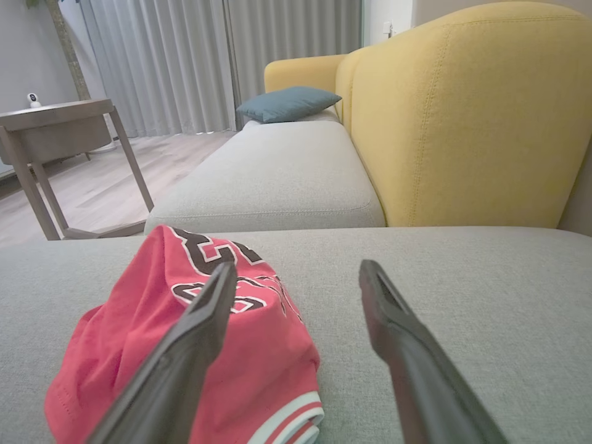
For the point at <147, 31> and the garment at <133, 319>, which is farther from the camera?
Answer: The point at <147, 31>
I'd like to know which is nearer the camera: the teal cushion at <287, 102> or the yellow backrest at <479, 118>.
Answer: The yellow backrest
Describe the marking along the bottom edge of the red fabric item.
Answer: White and red stripes.
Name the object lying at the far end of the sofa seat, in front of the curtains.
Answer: It is a blue-grey throw pillow.
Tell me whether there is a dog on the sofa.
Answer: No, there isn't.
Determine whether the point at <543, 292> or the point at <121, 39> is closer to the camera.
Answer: The point at <543, 292>
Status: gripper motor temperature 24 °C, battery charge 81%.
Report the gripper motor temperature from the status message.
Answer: The gripper motor temperature is 24 °C.
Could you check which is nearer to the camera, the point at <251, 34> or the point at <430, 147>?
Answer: The point at <430, 147>
